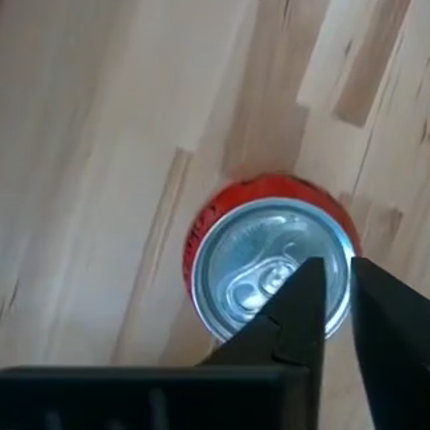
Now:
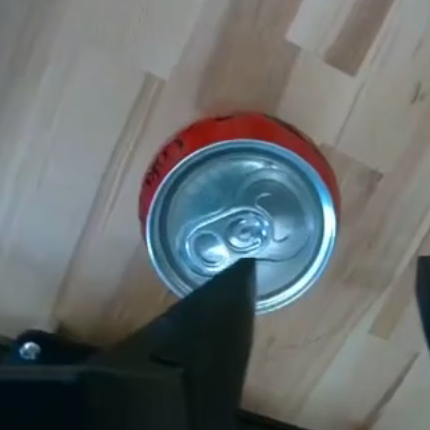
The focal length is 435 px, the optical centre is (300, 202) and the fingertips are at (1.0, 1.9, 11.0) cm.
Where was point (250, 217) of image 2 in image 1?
[280, 265]
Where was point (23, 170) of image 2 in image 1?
[75, 247]
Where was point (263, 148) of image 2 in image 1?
[285, 204]
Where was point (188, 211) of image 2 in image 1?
[226, 266]
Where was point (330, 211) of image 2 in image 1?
[351, 253]
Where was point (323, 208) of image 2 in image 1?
[344, 251]
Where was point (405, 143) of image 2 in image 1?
[420, 181]
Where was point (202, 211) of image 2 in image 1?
[237, 265]
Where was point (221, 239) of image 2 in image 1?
[257, 288]
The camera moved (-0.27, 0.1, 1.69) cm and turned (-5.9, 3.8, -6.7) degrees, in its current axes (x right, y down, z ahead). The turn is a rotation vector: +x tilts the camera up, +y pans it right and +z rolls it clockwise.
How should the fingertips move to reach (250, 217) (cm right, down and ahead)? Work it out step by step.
In image 1: (280, 265)
Lens distortion: small
Corrected for the turn = (280, 265) rotated by (5.9, -3.8, 6.7) degrees = (247, 216)
Parallax in x = 247 - 250 = -3 px, too small to triangulate
Depth by eye ~ 12.3 cm
Right of the camera = (x - centre x) * depth / focal length = (250 - 300) * 12.3 / 435 = -1.4 cm
Down from the camera = (y - centre y) * depth / focal length = (217 - 202) * 12.3 / 435 = 0.4 cm
Offset = (right, down, depth) - fingertips = (-1.4, 0.4, 12.3) - (1.0, 1.9, 11.0) = (-2.4, -1.5, 1.3) cm
Between the fingers? no
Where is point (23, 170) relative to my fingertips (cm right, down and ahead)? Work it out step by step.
In image 1: (75, 247)
Lens distortion: small, but there's too little parallax to triangulate reliably
Depth by eye ~ 22.5 cm
Right of the camera ~ -14.5 cm
Down from the camera ~ -1.7 cm
Offset = (right, down, depth) - fingertips = (-14.5, -1.7, 22.5) - (1.0, 1.9, 11.0) = (-15.5, -3.6, 11.5) cm
Between the fingers? no
